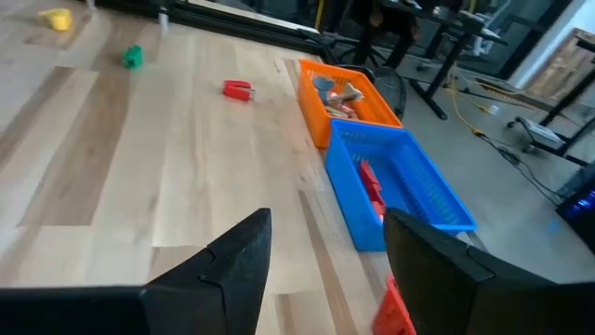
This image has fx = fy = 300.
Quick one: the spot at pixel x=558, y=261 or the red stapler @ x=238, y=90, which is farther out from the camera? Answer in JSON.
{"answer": "spot at pixel x=558, y=261"}
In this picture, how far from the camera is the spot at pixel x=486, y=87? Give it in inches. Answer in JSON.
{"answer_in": 159.7}
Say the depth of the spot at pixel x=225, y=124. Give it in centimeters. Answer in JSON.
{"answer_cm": 37.1}
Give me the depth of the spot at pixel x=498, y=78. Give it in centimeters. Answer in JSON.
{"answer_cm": 441.6}
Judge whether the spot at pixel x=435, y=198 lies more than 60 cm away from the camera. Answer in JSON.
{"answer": false}
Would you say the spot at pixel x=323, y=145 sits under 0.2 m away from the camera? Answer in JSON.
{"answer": false}
